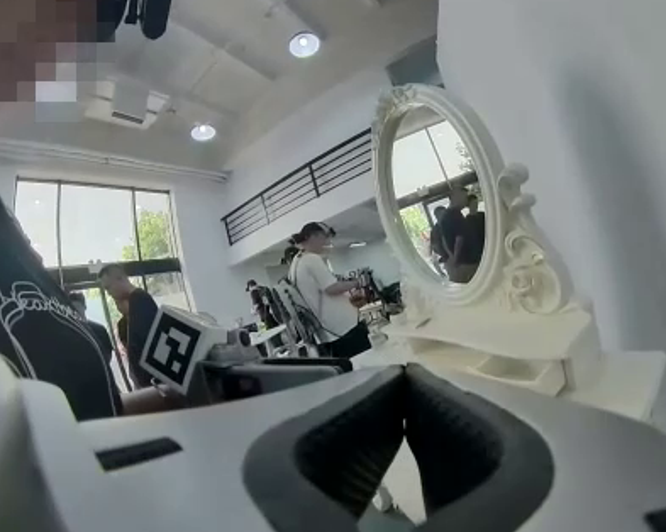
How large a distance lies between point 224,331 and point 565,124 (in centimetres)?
102.3

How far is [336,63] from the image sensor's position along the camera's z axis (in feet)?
14.522

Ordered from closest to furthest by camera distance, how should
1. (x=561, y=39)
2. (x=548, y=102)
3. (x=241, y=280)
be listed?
1. (x=561, y=39)
2. (x=548, y=102)
3. (x=241, y=280)

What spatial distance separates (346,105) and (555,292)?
5.363m

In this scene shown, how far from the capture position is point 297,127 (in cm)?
526.0

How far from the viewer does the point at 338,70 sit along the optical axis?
4.500m

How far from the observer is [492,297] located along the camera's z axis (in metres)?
0.546

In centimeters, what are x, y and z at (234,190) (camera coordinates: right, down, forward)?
(-250.2, -181.6, 634.9)

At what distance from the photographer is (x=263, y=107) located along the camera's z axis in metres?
5.478

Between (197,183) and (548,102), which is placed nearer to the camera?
(548,102)

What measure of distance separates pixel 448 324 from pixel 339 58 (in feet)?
18.696

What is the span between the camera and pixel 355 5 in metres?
3.474

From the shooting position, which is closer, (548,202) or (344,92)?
(548,202)

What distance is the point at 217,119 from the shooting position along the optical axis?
5.567 m

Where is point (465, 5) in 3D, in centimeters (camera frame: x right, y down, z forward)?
(58.9, -137.1, 82.4)

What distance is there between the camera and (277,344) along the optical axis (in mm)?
3558

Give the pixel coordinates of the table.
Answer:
(543, 344)

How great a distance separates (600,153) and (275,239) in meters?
5.710
